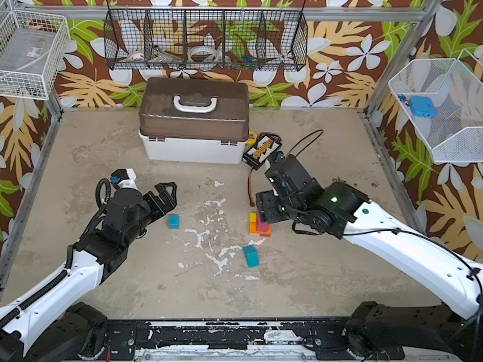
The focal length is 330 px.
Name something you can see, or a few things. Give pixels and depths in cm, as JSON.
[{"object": "white box with brown lid", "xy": [180, 119], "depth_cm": 90.8}, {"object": "red black cable", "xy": [251, 170], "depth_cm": 105.0}, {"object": "black base rail", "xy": [290, 339], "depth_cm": 76.5}, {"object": "blue device in basket", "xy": [421, 106], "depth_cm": 87.4}, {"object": "black wire basket", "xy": [148, 32], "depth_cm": 98.0}, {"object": "teal rectangular block", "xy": [251, 255], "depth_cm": 87.7}]
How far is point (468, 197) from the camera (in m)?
0.81
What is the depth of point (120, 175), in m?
0.76
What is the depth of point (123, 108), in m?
1.27
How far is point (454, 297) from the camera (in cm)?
42.6
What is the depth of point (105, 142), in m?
1.14
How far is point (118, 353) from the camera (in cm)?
73.9
